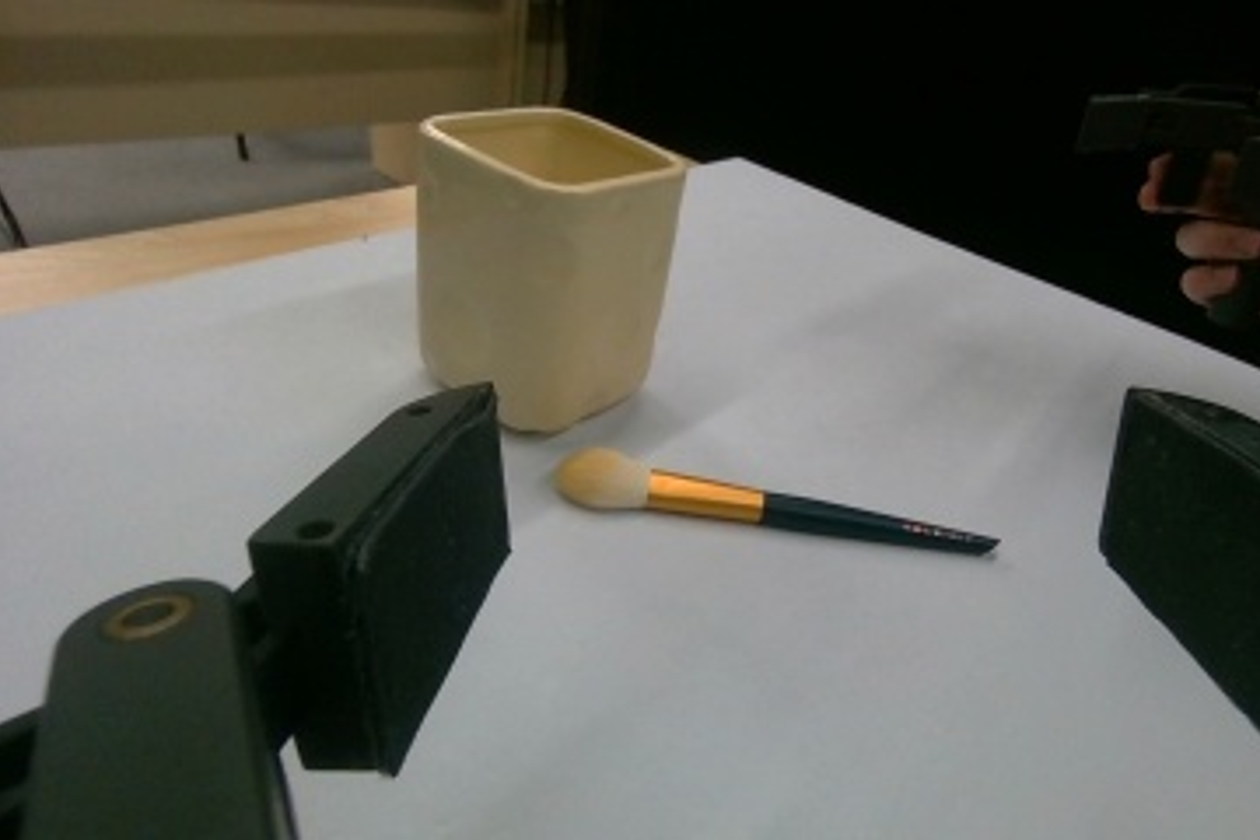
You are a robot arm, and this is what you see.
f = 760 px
- the cup, width
Use millimetres. Return JSON.
- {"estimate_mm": 99}
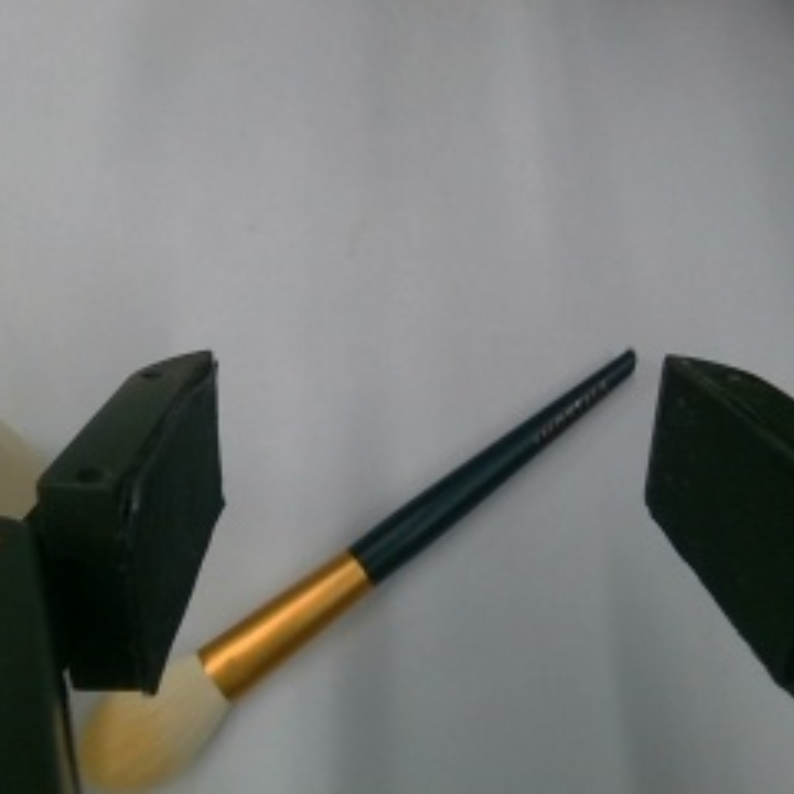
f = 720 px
- the gold ferrule, width
Use millimetres. Return JSON.
- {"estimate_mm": 13}
